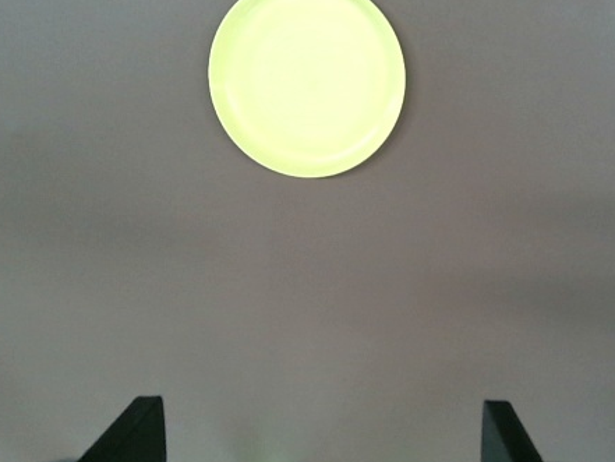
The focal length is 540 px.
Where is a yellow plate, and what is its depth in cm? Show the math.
Location: (307, 64)
Edge pixels: (209, 76), (405, 76)
Size in pixels = 405 − 209 = 196 px
Actual size ≈ 18.5 cm
Depth = focal length × actual size / size in pixels = 540 × 18.5 / 196 = 51.0 cm
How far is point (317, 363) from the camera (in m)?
0.613
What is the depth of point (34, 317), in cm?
61.9
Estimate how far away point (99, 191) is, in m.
0.569
